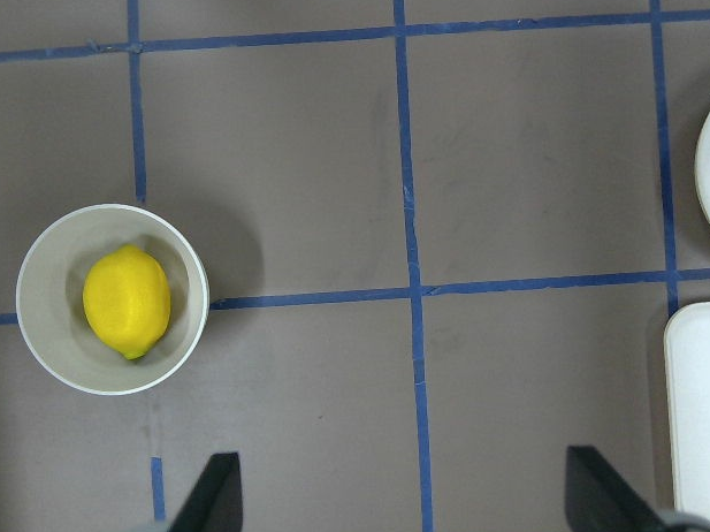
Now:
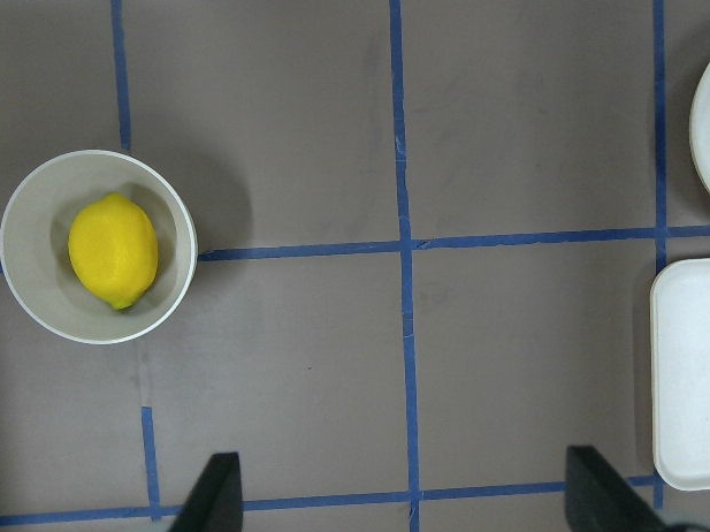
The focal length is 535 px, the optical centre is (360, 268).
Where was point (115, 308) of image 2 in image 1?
[128, 358]
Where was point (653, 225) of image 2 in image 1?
[663, 268]
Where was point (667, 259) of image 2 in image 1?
[679, 302]
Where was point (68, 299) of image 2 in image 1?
[81, 350]
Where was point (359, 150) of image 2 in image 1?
[368, 199]
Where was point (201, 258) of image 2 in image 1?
[213, 307]
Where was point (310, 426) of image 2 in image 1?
[321, 477]
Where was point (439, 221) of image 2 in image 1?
[448, 267]
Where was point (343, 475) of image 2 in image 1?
[356, 528]
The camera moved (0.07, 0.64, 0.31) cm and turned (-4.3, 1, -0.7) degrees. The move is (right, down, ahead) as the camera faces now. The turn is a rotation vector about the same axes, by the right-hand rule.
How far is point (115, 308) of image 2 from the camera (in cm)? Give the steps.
Same point in image 1: (128, 358)
Lens distortion: small
With the camera's turn undone = (128, 358) rotated by (4.3, -1, 0.7) degrees = (118, 315)
Parallax in y = 315 - 308 = 7 px, too small to triangulate
Estimated depth ≈ 45.5 cm
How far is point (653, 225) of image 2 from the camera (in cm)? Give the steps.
Same point in image 1: (663, 268)
Lens distortion: small
With the camera's turn undone = (663, 268) rotated by (4.3, -1, 0.7) degrees = (652, 232)
Parallax in y = 232 - 225 = 7 px, too small to triangulate
Estimated depth ≈ 49.6 cm
